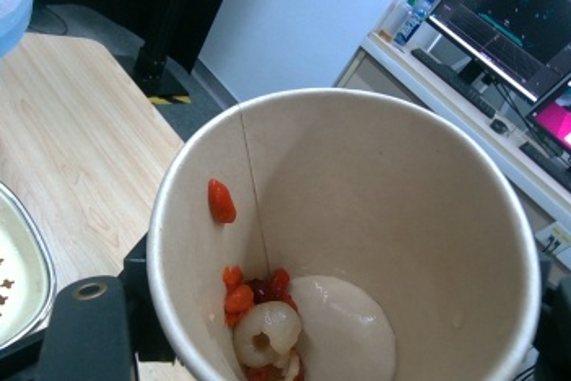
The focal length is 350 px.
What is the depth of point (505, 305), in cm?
6.8
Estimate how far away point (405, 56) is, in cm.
138.4
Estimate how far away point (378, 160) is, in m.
0.11
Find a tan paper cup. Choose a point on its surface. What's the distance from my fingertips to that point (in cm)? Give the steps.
Where the fingertips would meet: pixel (316, 215), depth: about 11.2 cm
Tan paper cup: pixel (376, 202), depth: about 12.1 cm
Forward = object depth - fingertip depth = 12.1 - 11.2 = 0.9 cm
Right of the fingertips: about 2.1 cm
Down from the fingertips: about -0.4 cm
Distance = sqrt(forward^2 + right^2 + down^2) = sqrt(0.9^2 + 2.1^2 + (-0.4)^2) = 2.3 cm
